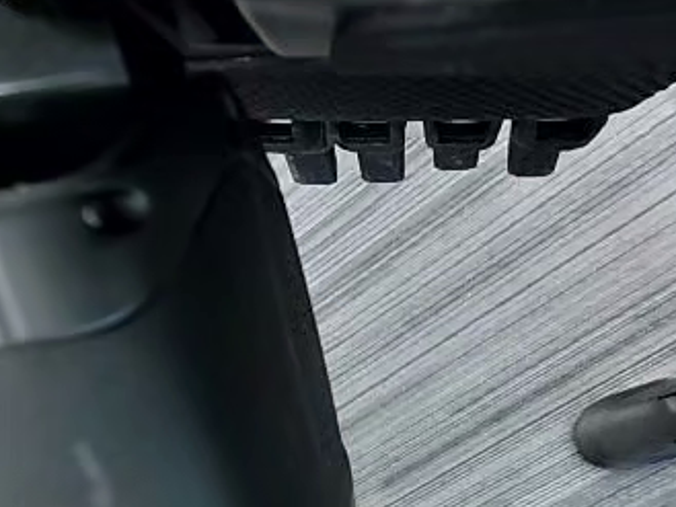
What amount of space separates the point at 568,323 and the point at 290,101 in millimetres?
551

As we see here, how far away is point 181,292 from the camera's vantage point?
5.5cm

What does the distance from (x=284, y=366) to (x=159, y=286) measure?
0.059 ft

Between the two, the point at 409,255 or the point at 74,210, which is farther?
the point at 409,255

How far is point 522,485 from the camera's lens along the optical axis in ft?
1.859

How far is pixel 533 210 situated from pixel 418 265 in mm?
135

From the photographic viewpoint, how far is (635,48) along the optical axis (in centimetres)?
6.3

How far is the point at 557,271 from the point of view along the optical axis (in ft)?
1.925

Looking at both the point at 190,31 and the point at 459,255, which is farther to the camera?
the point at 459,255

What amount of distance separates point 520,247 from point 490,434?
19.1 centimetres

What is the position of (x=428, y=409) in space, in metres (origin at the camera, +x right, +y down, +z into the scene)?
(0.093, 0.162, 0.629)

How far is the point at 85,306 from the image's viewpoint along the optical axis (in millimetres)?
52

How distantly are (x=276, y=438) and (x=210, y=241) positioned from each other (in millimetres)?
21

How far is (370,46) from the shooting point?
0.064 meters

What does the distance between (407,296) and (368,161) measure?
21.26 inches

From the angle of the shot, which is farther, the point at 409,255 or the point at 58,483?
the point at 409,255

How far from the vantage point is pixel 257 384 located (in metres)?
0.062

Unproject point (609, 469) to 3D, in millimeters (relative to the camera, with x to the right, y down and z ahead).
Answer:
(249, 198, 530)

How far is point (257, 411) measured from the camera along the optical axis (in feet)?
0.202

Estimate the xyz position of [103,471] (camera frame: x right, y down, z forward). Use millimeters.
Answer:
(-20, 19, 56)

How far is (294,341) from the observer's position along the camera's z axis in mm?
69
